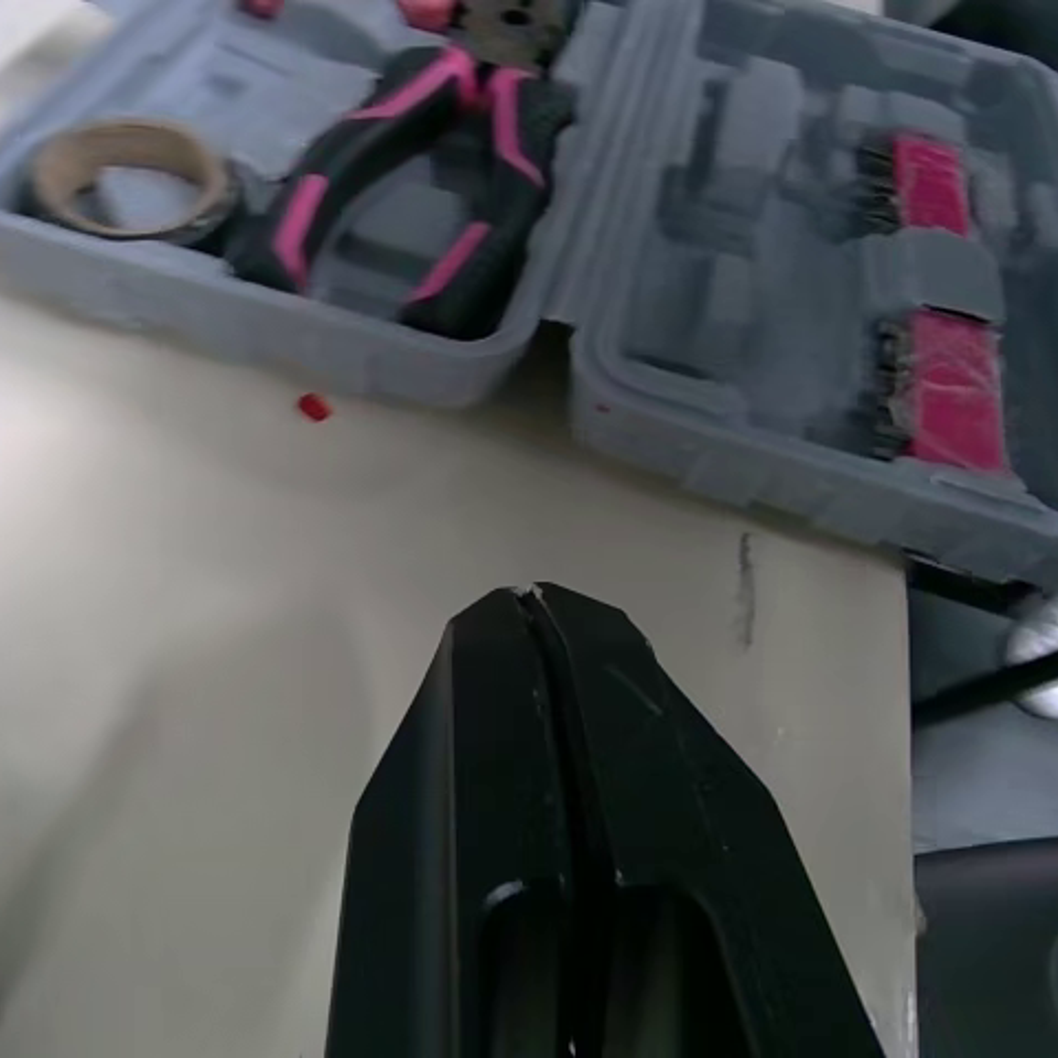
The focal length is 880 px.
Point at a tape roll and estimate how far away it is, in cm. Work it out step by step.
Position in the image: (73, 159)
Edges: (32, 170), (239, 188)
Apparent size = sqrt((239 - 32)**2 + (188 - 170)**2) = 208 px
Real size ~ 4.1 cm
Depth = focal length * real size / apparent size = 880 * 4.1 / 208 = 17.3 cm
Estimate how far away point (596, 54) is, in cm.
23.4
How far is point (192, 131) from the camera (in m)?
0.184
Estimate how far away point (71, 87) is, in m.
0.191
